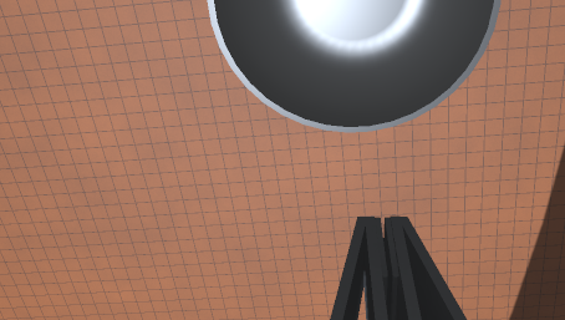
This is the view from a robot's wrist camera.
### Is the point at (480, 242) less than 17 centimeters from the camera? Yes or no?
no

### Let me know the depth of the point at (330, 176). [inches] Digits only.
12.8

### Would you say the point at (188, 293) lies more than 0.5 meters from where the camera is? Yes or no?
no

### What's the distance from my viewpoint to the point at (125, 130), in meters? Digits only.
0.324

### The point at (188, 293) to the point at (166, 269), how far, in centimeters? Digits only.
2.3

